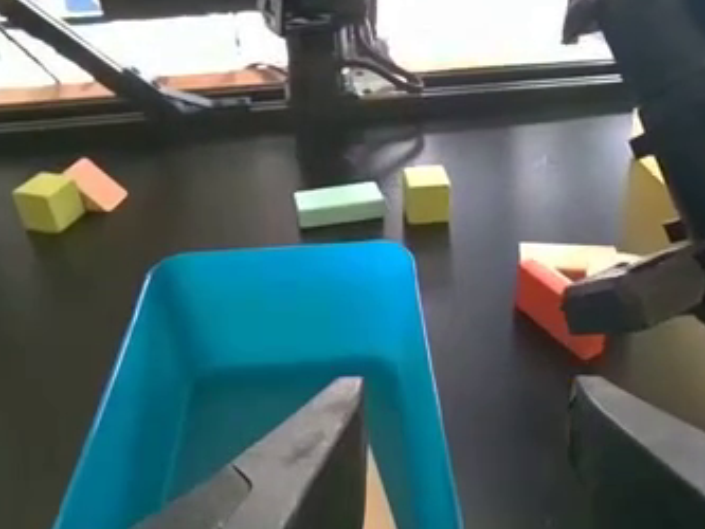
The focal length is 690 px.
Q: Relative to the gripper, how far over to the left or right is the blue tray seen at (261, 358)?
A: left 3.6 inches
Q: Would the gripper still be short of the blue tray seen at (261, 358) after advancing 20 inches in the direction it points? (yes/no)
A: no
